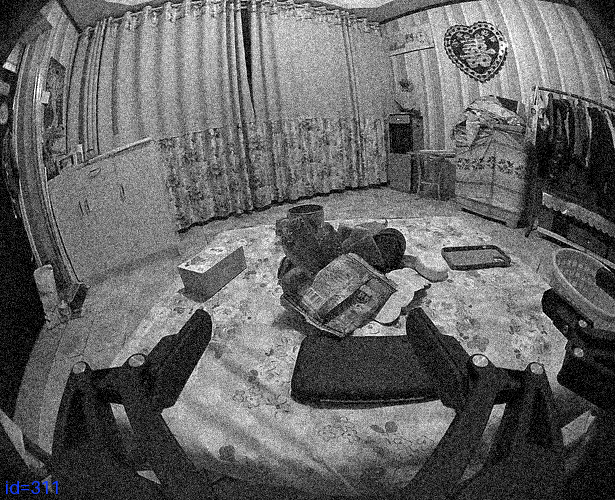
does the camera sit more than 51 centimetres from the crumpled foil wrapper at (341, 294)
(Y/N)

N.

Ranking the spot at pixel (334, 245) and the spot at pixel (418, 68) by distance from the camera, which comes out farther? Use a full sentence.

Depth comparison of the spot at pixel (334, 245) and the spot at pixel (418, 68): the farther is the spot at pixel (418, 68).

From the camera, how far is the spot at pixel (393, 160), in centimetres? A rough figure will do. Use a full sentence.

The picture puts the spot at pixel (393, 160) at a depth of 286 centimetres.

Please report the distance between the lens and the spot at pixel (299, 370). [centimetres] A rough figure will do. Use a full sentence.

Seen from the camera, the spot at pixel (299, 370) lies at a depth of 20 centimetres.

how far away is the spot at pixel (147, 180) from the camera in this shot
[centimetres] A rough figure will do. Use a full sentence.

The spot at pixel (147, 180) lies at roughly 136 centimetres from the camera.

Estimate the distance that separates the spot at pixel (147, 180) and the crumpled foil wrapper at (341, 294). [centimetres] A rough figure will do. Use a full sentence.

The Euclidean distance from the spot at pixel (147, 180) to the crumpled foil wrapper at (341, 294) measures 167 centimetres.

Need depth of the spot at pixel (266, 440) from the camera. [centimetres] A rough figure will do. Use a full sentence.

From where the picture was taken, the spot at pixel (266, 440) is about 15 centimetres away.

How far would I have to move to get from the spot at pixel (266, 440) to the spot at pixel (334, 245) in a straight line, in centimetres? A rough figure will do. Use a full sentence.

Going straight from the spot at pixel (266, 440) to the spot at pixel (334, 245) covers 27 centimetres.

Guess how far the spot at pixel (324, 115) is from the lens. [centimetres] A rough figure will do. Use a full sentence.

The distance between the lens and the spot at pixel (324, 115) is 249 centimetres.

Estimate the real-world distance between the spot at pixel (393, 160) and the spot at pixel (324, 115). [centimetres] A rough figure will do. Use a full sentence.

A straight line from the spot at pixel (393, 160) to the spot at pixel (324, 115) would be 108 centimetres long.

